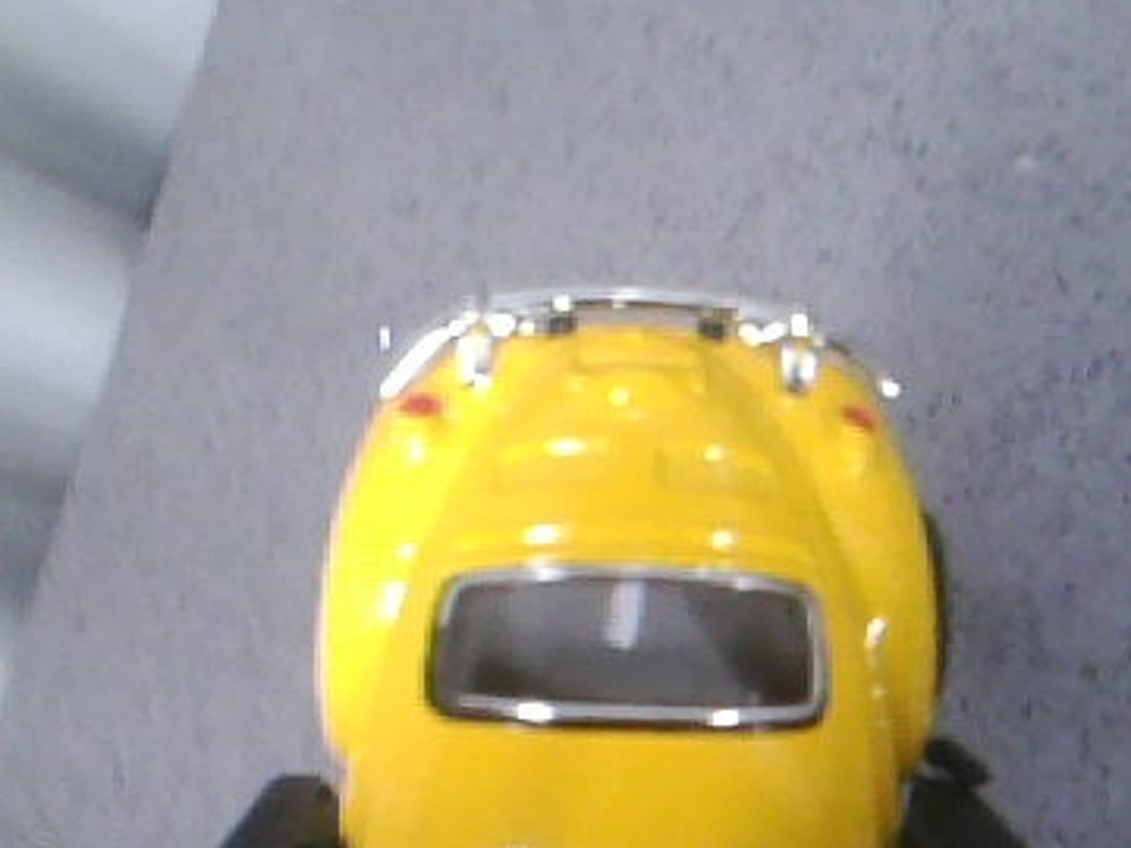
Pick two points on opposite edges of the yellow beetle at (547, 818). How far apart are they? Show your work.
Real span ≈ 3.7 cm
Opposite edges: (344, 818), (896, 818)
Apparent span = 896 - 344 = 552 px
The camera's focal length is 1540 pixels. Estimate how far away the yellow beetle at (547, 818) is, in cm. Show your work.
Distance = focal length × real span / apparent span = 1540 × 3.7 / 552 = 10.3 cm
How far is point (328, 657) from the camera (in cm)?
11.4
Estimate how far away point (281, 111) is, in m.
0.45
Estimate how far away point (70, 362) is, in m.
0.47
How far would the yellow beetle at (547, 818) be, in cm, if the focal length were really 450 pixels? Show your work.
Distance = focal length × real span / apparent span = 450 × 3.7 / 552 = 3.0 cm
